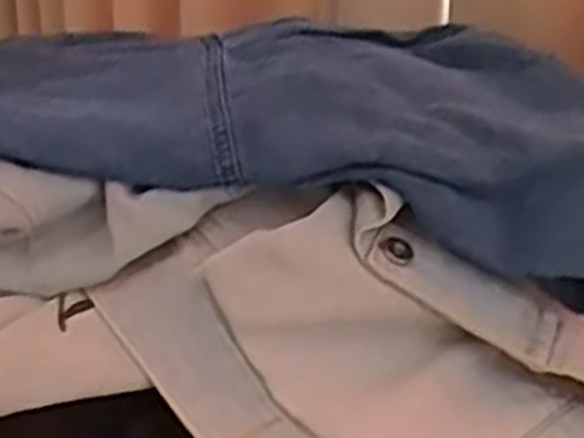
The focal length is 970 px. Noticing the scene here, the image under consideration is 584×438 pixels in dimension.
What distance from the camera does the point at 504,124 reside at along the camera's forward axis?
53.4cm

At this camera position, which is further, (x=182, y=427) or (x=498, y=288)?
(x=498, y=288)

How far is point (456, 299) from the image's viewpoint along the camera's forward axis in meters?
0.498

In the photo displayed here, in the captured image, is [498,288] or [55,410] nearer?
[55,410]

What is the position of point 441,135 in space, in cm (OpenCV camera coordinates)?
(7.9, -4.4, 51.4)

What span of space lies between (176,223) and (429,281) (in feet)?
0.437

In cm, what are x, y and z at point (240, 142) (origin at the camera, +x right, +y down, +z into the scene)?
(-2.7, -4.0, 50.8)

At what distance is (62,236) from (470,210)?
209 millimetres

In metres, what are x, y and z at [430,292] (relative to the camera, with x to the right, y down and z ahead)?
(0.071, 0.038, 0.497)

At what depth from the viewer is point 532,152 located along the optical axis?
510mm

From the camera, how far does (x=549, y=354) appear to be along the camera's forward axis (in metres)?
0.481

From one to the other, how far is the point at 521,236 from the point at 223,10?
63.9 centimetres

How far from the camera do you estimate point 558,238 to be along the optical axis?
477 mm

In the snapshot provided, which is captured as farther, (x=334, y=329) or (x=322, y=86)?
(x=322, y=86)

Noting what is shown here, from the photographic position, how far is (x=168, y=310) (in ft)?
1.614

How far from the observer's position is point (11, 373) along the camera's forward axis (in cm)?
45.5

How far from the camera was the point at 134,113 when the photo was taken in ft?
1.782

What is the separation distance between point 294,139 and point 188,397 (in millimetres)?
144

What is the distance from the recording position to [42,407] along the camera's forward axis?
458 mm

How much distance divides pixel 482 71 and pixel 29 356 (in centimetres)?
32.7

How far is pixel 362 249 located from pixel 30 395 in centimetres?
17.3
